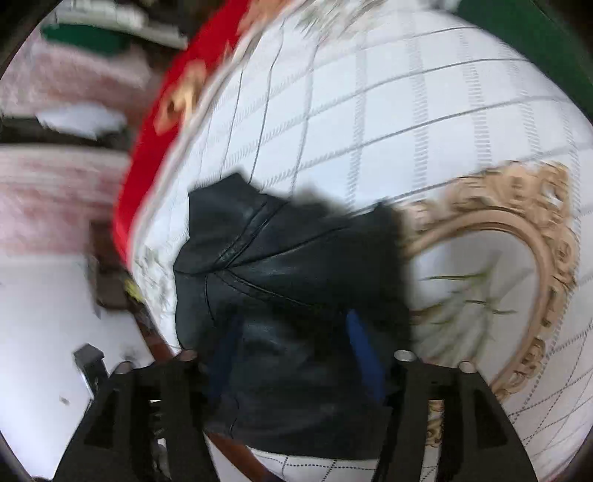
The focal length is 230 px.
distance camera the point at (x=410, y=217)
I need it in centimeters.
~16.4 cm
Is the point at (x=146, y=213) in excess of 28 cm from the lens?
Yes
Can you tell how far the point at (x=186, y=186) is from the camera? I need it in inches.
~14.7 in
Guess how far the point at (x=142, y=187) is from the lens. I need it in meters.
~0.480 m
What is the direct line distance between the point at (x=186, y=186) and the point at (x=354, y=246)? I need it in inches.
~13.3 in
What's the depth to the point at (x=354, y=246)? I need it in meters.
~0.160 m
